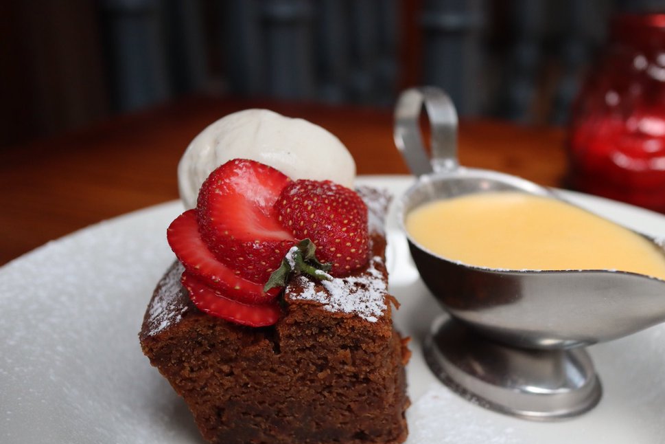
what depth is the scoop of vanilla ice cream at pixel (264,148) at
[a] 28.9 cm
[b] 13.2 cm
a

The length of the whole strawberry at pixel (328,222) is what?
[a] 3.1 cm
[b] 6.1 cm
a

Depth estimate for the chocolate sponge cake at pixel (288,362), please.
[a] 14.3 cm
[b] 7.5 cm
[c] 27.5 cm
c

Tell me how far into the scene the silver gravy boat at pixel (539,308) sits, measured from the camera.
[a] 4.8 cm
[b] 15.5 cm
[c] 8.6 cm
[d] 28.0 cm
d

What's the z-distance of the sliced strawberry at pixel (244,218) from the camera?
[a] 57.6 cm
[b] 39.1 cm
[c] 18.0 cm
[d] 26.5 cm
d

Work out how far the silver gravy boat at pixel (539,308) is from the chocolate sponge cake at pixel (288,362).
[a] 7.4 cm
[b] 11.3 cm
a

